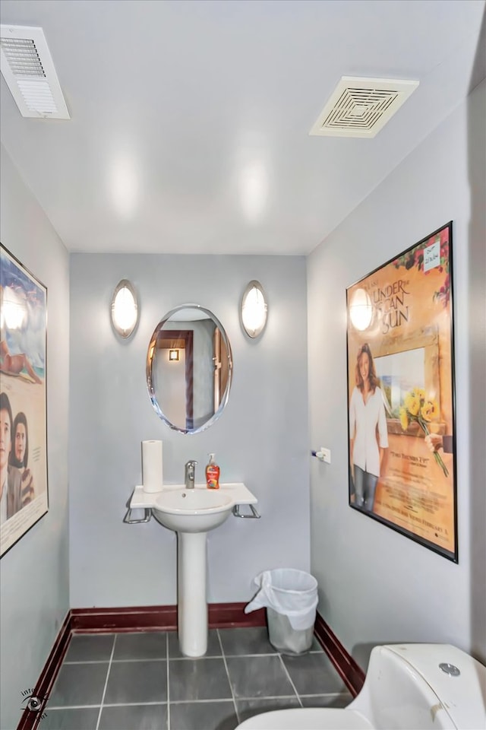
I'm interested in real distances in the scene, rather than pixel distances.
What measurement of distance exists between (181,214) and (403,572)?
1.91 metres

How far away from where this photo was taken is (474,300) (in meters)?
1.60

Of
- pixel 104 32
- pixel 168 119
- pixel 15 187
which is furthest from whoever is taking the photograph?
pixel 15 187

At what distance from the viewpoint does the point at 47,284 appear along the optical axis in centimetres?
263

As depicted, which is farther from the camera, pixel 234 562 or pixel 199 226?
pixel 234 562

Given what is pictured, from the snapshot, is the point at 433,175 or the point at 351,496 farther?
the point at 351,496

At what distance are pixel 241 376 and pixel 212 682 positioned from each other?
1.69 meters

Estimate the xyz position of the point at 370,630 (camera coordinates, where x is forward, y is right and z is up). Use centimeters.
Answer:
(233, 57, -118)

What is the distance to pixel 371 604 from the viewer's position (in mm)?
2324

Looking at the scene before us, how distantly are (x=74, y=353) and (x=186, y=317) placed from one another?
72 cm

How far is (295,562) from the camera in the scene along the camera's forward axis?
334 centimetres

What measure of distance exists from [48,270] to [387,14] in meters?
1.96

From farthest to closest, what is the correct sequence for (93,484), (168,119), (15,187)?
(93,484) → (15,187) → (168,119)

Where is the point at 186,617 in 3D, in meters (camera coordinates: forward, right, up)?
(2.90, -0.31, -1.39)

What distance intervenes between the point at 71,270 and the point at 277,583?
2333 millimetres

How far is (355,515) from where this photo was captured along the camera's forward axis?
2.53 meters

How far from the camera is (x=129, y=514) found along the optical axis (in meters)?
3.18

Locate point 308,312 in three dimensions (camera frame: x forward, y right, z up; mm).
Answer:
(3379, 424, 341)

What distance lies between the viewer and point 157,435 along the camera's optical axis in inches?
128

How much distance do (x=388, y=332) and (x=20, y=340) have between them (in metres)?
1.49

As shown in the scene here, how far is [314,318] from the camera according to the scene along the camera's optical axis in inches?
128

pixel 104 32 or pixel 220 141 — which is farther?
pixel 220 141

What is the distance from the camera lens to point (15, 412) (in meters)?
2.02
